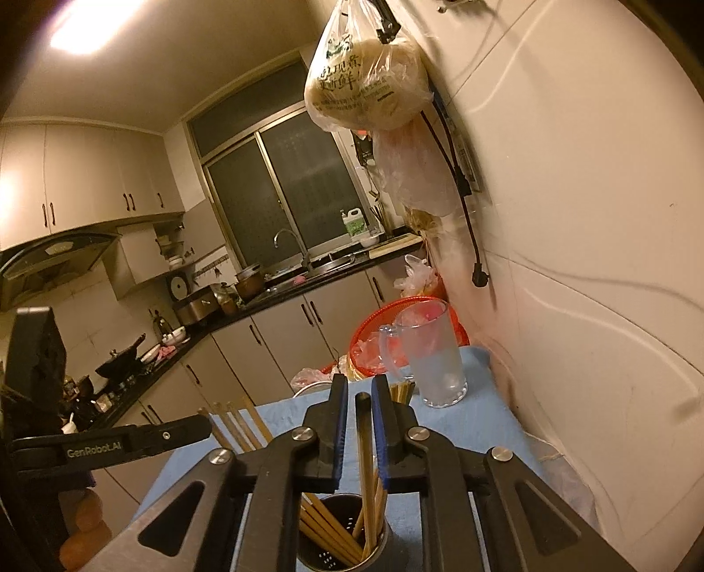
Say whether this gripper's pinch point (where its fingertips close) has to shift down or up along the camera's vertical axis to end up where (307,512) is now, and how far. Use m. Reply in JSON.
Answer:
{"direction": "down", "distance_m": 0.135}

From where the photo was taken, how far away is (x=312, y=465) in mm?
73

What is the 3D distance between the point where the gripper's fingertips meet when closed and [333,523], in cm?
15.9

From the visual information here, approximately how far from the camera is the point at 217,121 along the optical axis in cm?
163.5

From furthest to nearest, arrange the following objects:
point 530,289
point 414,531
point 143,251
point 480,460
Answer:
point 143,251 > point 530,289 > point 414,531 > point 480,460

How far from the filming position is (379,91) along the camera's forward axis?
33.1cm

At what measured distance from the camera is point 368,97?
0.347 meters

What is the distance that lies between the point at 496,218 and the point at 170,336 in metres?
1.729

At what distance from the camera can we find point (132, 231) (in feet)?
4.271

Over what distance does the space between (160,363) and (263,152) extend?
164.9 centimetres

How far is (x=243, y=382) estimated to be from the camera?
5.622 feet

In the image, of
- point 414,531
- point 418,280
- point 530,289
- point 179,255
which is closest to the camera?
point 414,531

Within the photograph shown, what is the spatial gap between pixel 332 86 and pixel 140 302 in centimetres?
199.9

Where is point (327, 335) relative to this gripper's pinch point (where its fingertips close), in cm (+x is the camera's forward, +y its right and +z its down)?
(141.2, -17.0, 10.3)

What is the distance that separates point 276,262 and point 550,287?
200.7cm

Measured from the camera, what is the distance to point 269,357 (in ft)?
5.327

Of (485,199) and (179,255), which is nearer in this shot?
(485,199)

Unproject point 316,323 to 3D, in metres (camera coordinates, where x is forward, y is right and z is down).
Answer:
(1.517, -0.228, 0.068)

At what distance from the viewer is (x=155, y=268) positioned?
1495mm

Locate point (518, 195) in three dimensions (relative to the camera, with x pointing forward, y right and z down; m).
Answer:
(0.297, 0.220, -0.157)

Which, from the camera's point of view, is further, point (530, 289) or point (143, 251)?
point (143, 251)

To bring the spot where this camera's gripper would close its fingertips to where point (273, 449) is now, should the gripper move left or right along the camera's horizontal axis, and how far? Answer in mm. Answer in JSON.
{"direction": "left", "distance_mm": 26}

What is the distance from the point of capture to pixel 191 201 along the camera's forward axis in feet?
5.915

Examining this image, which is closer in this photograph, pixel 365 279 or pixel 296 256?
pixel 365 279

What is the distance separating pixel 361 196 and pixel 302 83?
109.4 centimetres

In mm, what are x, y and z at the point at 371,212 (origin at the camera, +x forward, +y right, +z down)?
(1828, 105, -698)

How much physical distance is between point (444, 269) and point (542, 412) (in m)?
0.731
